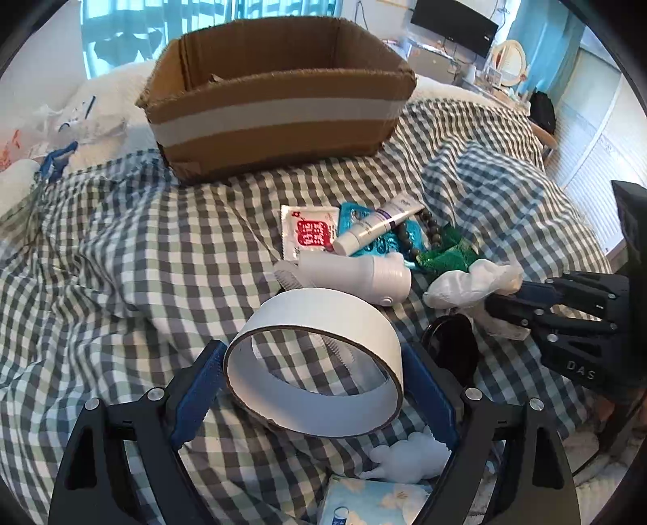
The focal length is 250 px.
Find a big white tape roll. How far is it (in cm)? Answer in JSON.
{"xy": [320, 360], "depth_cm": 16.9}
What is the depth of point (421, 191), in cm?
28.9
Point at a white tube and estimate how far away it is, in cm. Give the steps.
Position in the image: (376, 228)
Endpoints: (370, 213), (384, 234)
Apparent span = √((384 - 370)² + (234 - 213)²) = 25 px
Physical span ≈ 2.3 cm
Depth = focal length · physical span / apparent span = 250 · 2.3 / 25 = 23.0 cm
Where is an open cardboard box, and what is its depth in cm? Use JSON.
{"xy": [279, 101], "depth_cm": 17.7}
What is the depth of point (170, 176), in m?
0.252
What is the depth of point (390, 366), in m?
0.084
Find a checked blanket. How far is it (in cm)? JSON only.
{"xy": [121, 263], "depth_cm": 13.5}
